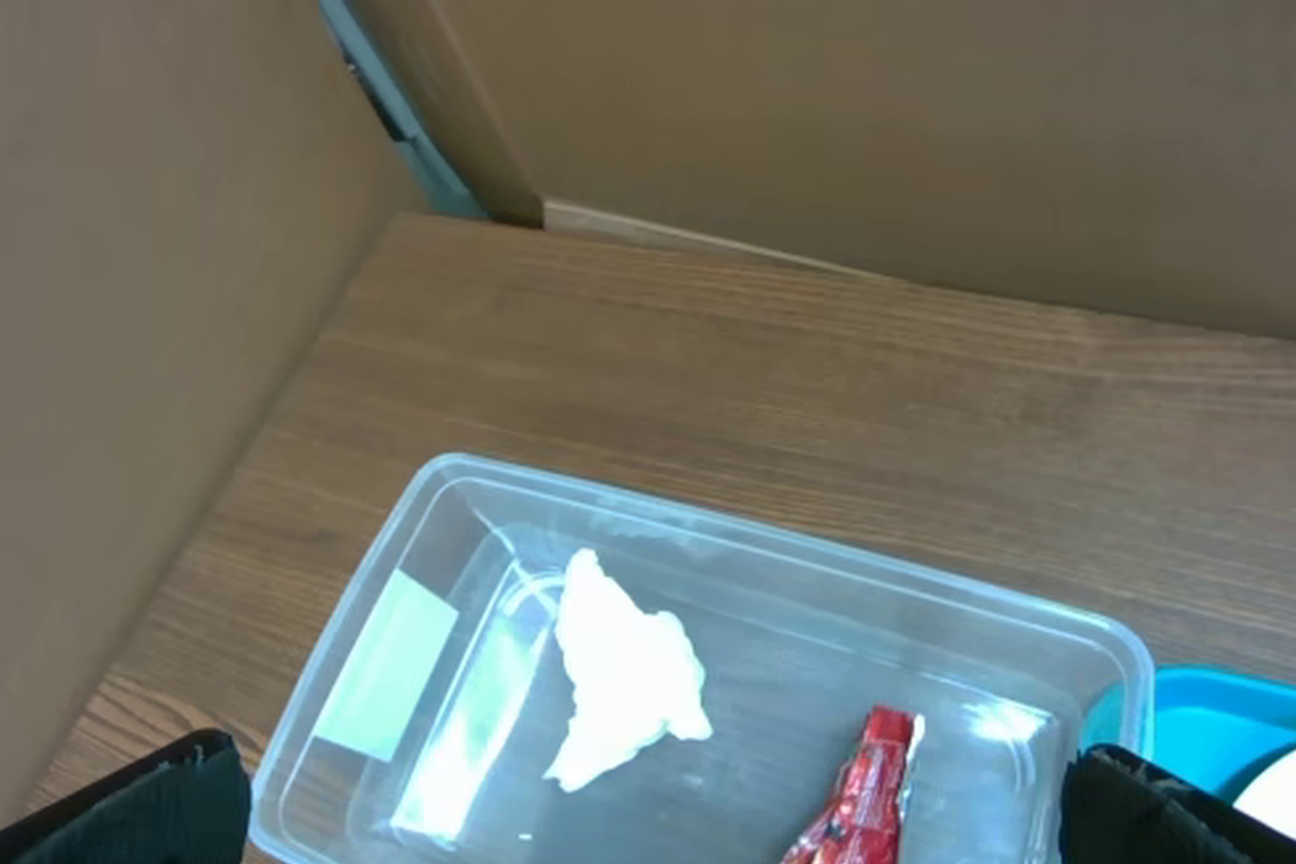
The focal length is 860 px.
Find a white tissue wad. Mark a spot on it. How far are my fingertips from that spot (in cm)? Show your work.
Where the fingertips would meet: pixel (649, 780), depth ≈ 9.5 cm
White tissue wad: pixel (630, 659), depth ≈ 39.3 cm
Ahead = object depth − fingertip depth = 39.3 − 9.5 = 29.8 cm
Right of the fingertips ≈ -1.2 cm
Down from the fingertips ≈ 5.0 cm
Distance = √(ahead² + right² + down²) = √(29.8² + (-1.2)² + 5.0²) = 30.2 cm
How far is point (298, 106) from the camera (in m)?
0.58
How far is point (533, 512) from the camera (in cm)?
42.0
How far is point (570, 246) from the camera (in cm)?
60.7
